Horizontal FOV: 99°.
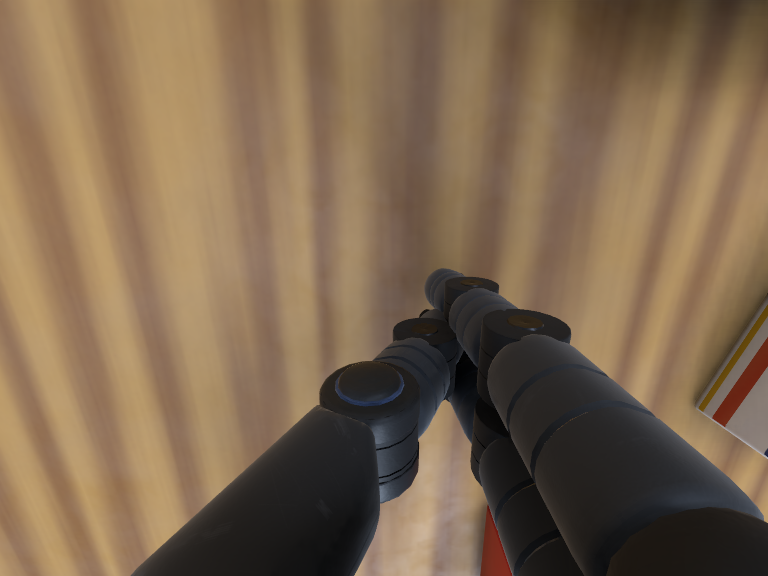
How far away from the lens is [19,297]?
19.6 centimetres

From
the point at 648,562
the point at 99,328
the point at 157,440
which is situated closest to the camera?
the point at 648,562

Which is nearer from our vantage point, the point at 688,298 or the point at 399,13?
the point at 399,13

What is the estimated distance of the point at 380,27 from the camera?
6.30 inches

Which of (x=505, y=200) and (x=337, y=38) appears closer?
(x=337, y=38)

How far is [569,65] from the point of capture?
16.7cm

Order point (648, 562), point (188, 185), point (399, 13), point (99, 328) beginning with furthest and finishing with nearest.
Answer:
1. point (99, 328)
2. point (188, 185)
3. point (399, 13)
4. point (648, 562)

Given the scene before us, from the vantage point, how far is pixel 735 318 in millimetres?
215

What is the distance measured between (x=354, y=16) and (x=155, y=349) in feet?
0.731

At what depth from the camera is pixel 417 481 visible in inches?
9.83

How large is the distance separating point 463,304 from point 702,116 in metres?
0.185

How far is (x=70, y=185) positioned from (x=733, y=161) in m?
0.370

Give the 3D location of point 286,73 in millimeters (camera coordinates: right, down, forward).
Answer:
(-49, -109, 165)

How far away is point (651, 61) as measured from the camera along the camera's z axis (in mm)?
168

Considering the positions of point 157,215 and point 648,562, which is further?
point 157,215

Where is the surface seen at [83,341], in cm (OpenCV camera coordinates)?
(-19.0, 3.4, 20.6)

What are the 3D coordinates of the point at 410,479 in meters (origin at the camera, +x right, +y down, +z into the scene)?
(0.007, 0.051, 0.086)

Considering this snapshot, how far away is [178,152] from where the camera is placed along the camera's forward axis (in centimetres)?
17.5

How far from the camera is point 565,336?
3.29 inches

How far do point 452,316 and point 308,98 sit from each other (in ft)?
0.443

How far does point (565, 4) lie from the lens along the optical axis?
159 millimetres

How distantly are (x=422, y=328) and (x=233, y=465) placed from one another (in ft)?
0.677

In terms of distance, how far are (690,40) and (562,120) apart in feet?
0.231
